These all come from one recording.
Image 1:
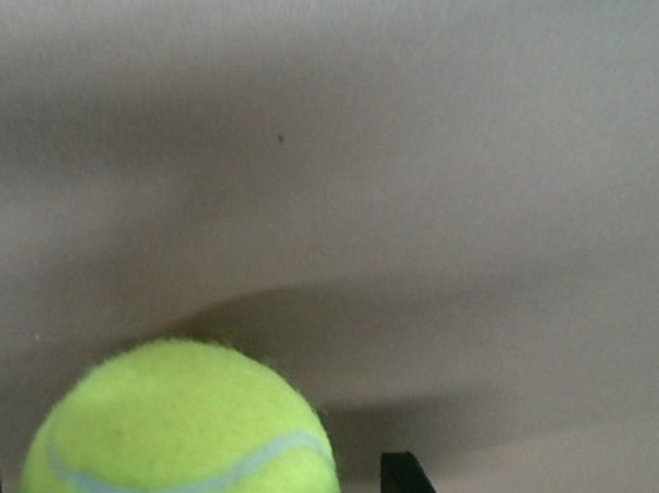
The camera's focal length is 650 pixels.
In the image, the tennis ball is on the left.
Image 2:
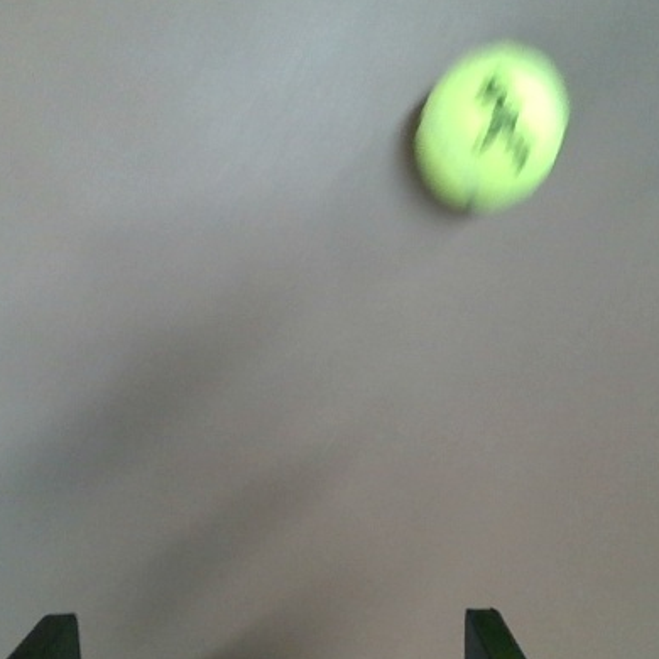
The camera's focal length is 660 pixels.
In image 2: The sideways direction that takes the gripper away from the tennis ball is left.
